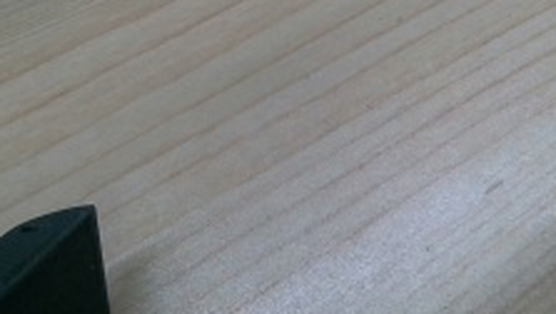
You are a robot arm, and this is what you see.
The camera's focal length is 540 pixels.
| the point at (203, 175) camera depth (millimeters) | 119 |
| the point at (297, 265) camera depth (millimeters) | 108 |
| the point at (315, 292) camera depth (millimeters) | 105 |
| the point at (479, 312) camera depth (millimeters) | 101 |
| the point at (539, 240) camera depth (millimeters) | 107 |
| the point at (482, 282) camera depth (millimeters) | 104 |
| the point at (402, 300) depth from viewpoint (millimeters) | 103 |
